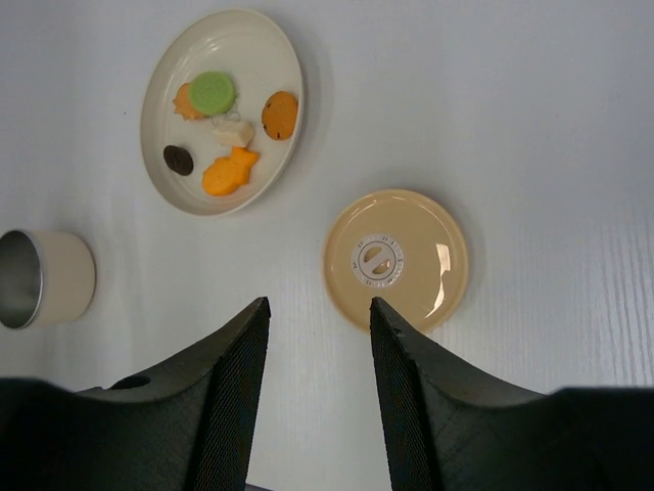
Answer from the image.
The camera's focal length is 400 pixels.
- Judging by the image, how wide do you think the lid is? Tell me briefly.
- I'd estimate 4.0 centimetres.
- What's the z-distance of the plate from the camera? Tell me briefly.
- The plate sits about 38.5 centimetres away.
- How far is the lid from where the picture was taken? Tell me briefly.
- Depth: 30.9 centimetres.
